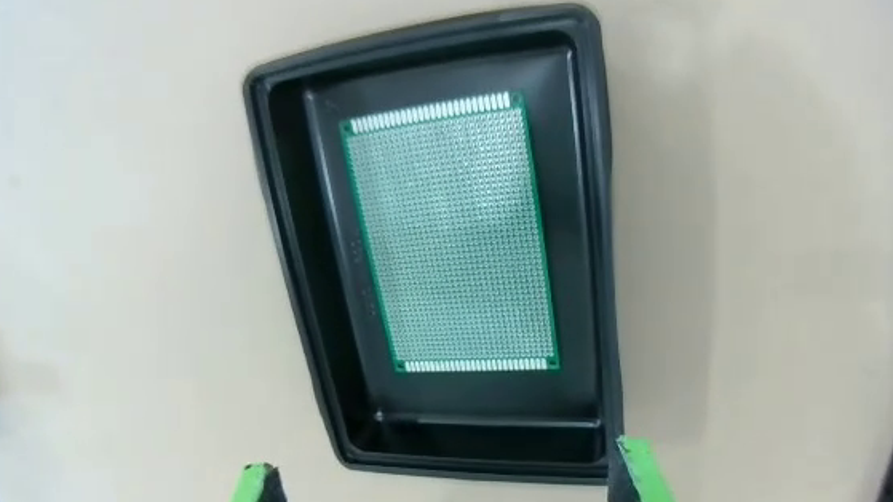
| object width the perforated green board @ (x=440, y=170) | 0.077 m |
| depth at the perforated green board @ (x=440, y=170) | 0.230 m |
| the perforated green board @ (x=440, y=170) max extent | 0.118 m |
